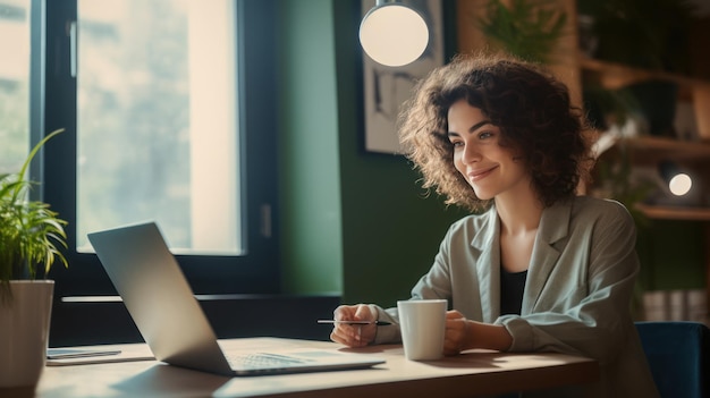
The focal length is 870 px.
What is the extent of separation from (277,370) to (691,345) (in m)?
0.84

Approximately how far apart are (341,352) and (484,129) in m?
0.76

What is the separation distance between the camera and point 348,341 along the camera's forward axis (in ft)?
5.48

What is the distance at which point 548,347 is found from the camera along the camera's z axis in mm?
1471

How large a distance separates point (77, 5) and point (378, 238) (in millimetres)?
1291

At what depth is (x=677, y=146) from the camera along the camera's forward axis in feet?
14.0

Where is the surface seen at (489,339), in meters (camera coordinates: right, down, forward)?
(0.22, 0.23, 1.46)

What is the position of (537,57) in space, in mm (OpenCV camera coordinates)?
(687, -535, 3293)

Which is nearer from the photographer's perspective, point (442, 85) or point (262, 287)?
point (442, 85)

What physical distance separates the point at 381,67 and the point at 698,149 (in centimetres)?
203

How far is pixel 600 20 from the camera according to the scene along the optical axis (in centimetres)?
427

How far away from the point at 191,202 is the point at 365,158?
0.64 m

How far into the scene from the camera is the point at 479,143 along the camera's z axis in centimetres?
204

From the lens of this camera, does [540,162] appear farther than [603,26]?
No

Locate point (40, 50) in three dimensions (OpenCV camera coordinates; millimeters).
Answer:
(-985, -465, 2730)

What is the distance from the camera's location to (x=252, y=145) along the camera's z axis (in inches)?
127

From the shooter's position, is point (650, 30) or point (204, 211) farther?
point (650, 30)

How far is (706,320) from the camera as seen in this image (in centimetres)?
439

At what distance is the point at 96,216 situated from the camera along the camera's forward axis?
2.83 meters

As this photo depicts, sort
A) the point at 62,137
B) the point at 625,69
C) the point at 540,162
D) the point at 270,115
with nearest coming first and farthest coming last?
the point at 540,162 < the point at 62,137 < the point at 270,115 < the point at 625,69

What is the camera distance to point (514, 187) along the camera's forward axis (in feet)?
6.71

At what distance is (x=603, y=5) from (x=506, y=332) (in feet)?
10.6

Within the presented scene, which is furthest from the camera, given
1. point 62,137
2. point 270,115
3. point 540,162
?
point 270,115
